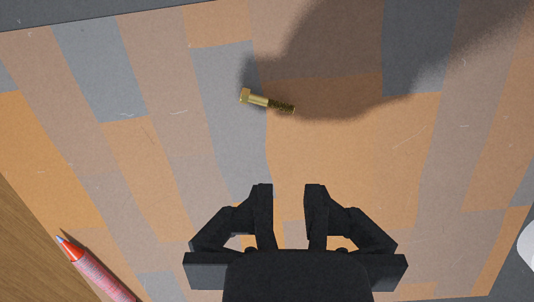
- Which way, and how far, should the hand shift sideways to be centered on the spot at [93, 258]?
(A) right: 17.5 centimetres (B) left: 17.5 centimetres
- (B)
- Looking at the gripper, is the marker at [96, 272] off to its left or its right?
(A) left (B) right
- (A)
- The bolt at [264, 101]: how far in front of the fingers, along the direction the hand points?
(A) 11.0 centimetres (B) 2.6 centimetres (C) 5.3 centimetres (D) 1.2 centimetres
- (C)
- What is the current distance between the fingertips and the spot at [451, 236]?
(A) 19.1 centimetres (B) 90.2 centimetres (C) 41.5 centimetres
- (A)
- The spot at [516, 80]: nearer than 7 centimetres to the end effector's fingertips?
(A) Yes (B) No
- (B)
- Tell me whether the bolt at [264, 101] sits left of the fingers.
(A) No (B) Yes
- (B)
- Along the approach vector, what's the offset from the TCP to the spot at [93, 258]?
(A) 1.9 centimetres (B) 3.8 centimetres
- (B)
